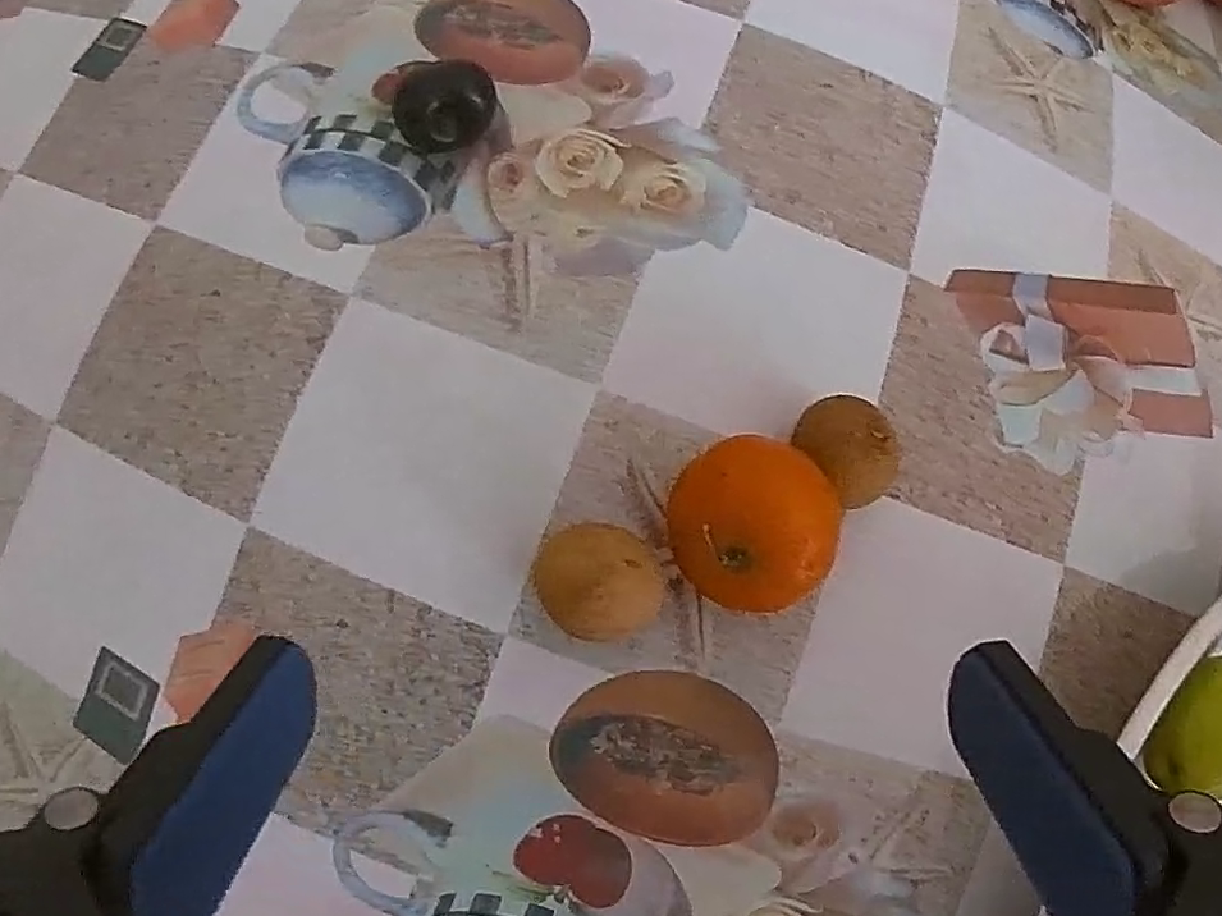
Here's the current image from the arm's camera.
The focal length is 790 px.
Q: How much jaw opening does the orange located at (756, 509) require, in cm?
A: 3.5 centimeters
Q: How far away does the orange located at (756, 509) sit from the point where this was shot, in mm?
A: 152 millimeters
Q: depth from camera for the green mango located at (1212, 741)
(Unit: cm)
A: 14.9 centimeters
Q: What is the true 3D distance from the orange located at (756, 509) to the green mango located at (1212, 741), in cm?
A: 14.3 centimeters
